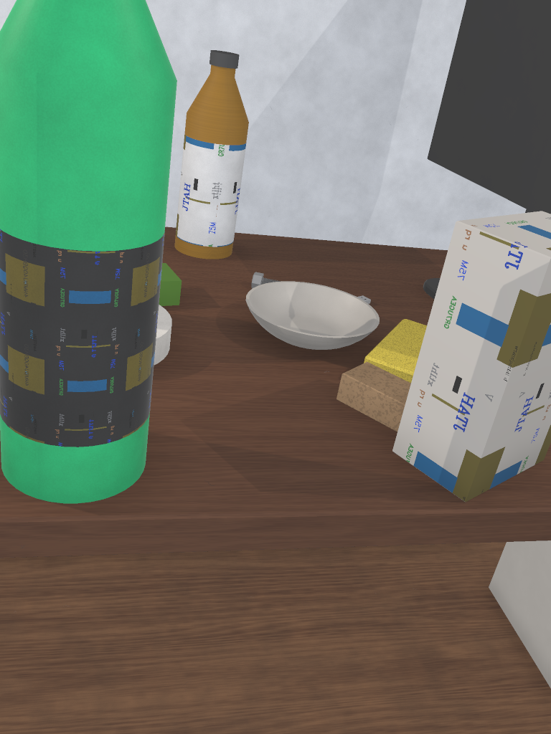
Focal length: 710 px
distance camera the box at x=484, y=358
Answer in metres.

About 0.438 metres.

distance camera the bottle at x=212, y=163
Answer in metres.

About 0.760 metres.

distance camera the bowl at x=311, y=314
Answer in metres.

About 0.700 metres.

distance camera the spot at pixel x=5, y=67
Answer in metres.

About 0.311 metres.

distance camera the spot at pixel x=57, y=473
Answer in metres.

About 0.402 metres.

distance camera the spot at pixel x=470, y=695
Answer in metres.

About 1.152 metres.

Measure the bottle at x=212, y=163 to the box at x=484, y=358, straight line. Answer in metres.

About 0.433 metres.

